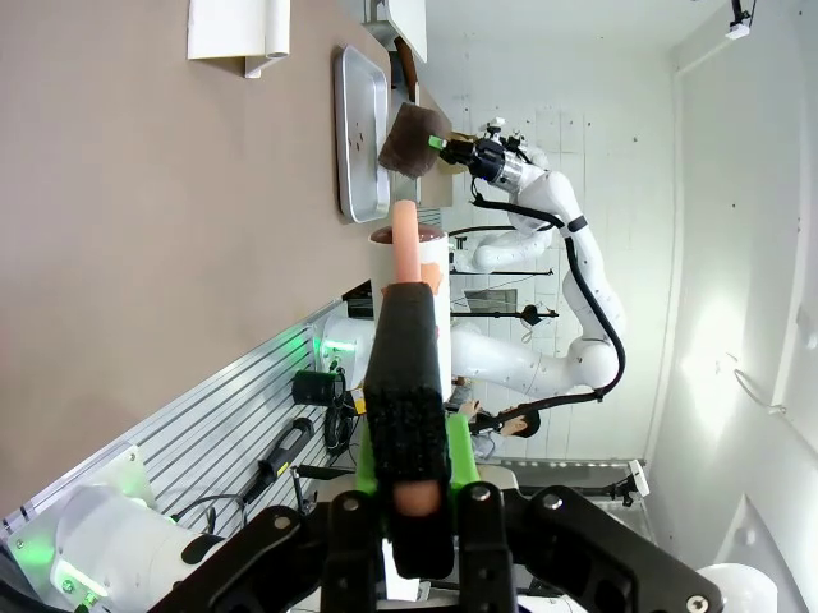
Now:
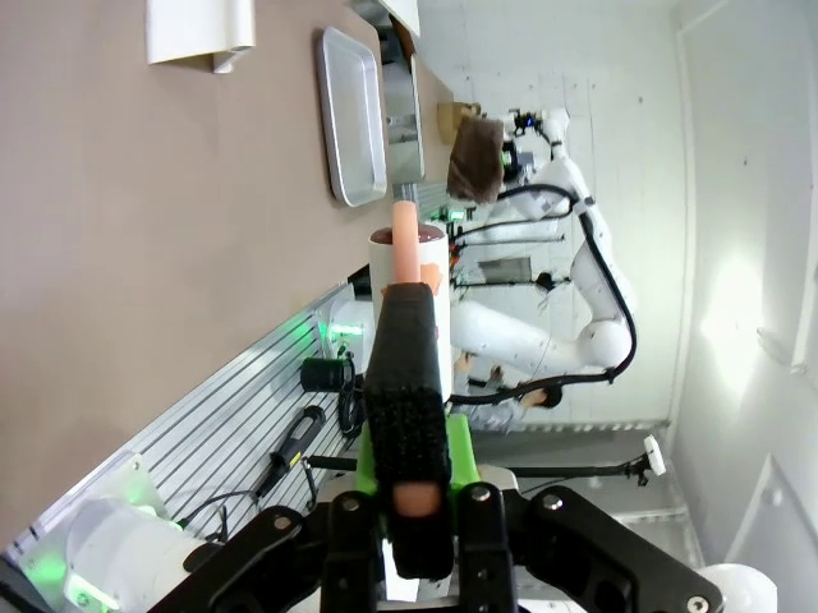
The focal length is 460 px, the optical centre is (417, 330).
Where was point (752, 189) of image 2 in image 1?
[739, 233]
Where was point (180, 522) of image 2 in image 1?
[172, 517]
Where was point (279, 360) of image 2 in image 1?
[273, 370]
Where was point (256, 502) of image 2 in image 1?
[242, 508]
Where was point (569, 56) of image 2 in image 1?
[568, 94]
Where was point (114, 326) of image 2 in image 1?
[133, 309]
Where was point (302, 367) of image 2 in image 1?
[294, 378]
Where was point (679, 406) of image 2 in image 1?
[655, 447]
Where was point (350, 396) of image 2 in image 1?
[337, 412]
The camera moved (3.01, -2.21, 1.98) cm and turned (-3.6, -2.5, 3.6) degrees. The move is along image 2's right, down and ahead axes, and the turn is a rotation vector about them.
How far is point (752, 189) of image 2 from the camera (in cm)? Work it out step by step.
In image 1: (739, 233)
Lens distortion: too large to triangulate
Estimated depth ≈ 221.4 cm
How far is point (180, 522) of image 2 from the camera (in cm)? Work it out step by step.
In image 1: (172, 517)
Lens distortion: too large to triangulate
Estimated depth ≈ 57.8 cm
